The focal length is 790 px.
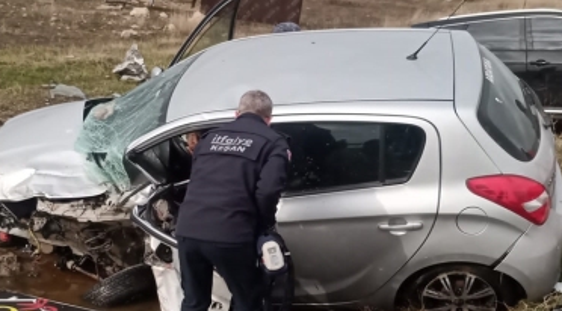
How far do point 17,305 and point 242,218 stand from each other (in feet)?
7.17

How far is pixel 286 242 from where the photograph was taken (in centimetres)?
460

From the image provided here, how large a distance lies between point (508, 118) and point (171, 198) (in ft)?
6.78

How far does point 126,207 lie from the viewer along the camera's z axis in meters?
5.13

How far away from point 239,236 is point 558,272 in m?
2.13

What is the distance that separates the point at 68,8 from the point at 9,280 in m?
16.4

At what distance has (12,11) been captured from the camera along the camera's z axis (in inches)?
753

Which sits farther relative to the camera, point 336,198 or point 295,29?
point 295,29

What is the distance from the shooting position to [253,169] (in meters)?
3.83

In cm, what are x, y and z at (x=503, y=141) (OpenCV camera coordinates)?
(126, -8, 458)

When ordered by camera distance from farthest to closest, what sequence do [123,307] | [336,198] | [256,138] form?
[123,307], [336,198], [256,138]

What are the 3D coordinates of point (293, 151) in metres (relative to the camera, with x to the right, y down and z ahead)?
(0.07, -0.02, 4.58)

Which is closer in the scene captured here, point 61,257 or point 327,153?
point 327,153

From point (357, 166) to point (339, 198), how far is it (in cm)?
21

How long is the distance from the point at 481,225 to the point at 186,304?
171 centimetres

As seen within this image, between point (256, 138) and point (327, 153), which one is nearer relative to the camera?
point (256, 138)

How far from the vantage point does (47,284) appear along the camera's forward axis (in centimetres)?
582

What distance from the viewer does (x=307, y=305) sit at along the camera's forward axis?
193 inches

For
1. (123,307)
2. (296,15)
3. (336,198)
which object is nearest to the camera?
(336,198)

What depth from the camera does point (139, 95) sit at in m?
5.73

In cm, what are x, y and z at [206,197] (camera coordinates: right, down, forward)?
(-37, 21, 387)

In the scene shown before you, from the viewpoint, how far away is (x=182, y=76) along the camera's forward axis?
539 centimetres

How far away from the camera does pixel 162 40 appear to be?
1675 cm
